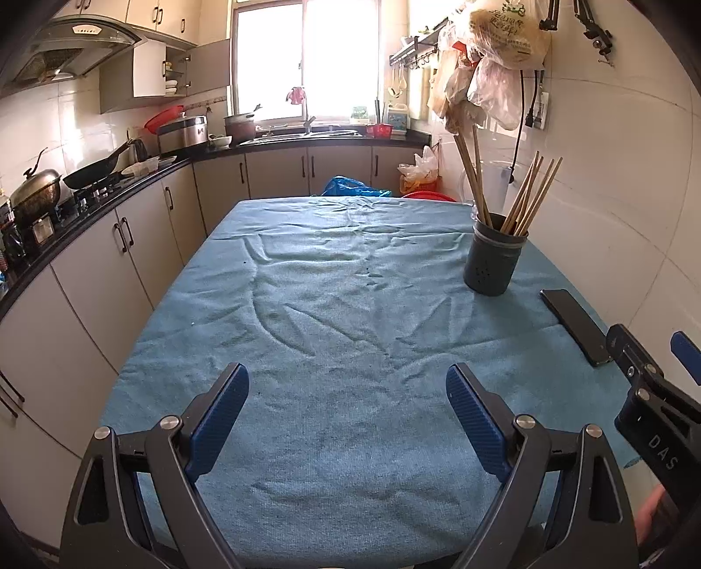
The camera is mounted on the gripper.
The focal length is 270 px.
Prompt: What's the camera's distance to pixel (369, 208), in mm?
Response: About 604 millimeters

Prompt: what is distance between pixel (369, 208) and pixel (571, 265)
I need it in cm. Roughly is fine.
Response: About 53 centimeters

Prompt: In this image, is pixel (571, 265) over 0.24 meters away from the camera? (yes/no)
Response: Yes

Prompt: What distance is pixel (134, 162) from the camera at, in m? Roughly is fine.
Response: About 1.16 meters

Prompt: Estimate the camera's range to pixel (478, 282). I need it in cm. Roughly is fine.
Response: About 35 centimeters

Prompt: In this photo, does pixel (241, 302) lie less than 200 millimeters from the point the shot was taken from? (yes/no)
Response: No

